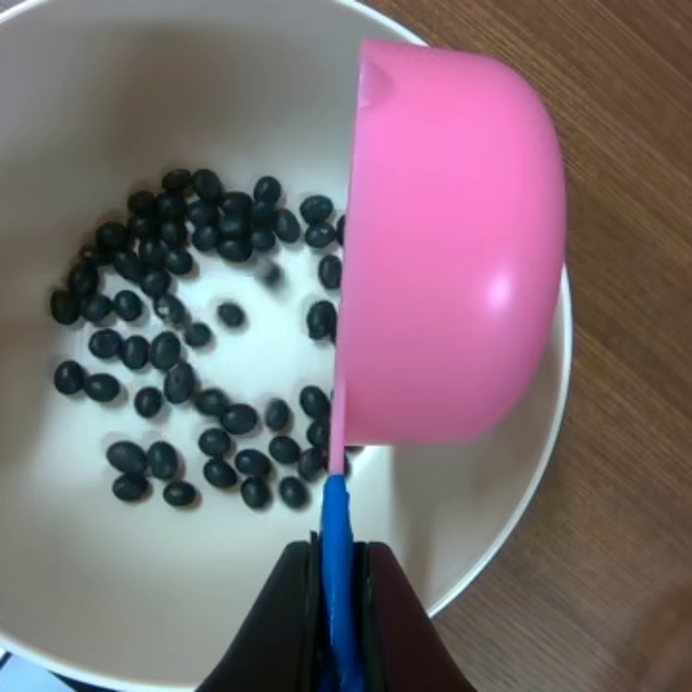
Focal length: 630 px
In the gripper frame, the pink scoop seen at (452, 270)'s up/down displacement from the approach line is 0.045 meters up.
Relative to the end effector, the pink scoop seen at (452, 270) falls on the right.
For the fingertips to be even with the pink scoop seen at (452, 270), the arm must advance 0.009 meters.
